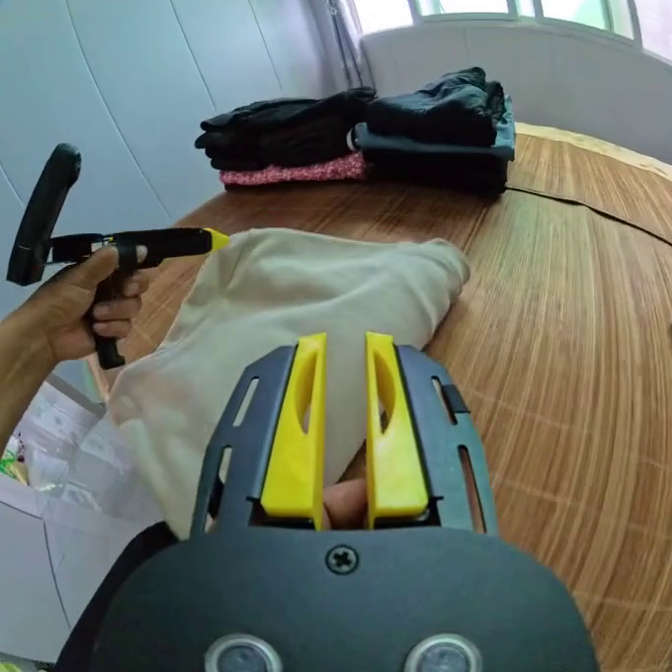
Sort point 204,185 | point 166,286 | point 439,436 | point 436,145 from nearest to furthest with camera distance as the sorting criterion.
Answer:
point 439,436, point 436,145, point 166,286, point 204,185

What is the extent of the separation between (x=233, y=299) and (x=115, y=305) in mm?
124

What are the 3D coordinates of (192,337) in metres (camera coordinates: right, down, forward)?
(-0.154, 0.000, 0.275)

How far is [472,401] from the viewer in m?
0.220

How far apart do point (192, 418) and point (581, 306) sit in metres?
0.419

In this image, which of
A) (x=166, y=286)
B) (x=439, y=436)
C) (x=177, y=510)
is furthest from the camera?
(x=166, y=286)

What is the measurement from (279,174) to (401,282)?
1.932 ft

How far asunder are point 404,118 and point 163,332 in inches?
21.95

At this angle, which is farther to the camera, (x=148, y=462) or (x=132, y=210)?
(x=132, y=210)

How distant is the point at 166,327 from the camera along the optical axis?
1.360 feet

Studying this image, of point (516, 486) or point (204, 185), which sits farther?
point (204, 185)

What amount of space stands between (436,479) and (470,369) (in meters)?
0.206

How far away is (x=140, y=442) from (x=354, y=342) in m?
0.209

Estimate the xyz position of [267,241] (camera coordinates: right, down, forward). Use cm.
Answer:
(-8.1, -11.1, 31.1)

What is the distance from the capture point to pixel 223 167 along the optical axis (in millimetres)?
704

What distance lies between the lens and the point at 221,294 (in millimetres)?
300

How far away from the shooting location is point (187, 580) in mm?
36

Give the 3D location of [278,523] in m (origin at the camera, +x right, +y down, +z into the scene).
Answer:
(-0.015, 0.046, 0.058)

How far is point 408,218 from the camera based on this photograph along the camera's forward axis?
0.432m

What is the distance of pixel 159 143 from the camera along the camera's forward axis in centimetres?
92.9

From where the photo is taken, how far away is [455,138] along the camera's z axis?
0.380 meters

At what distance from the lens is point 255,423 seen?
0.078 meters

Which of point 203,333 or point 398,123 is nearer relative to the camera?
point 203,333
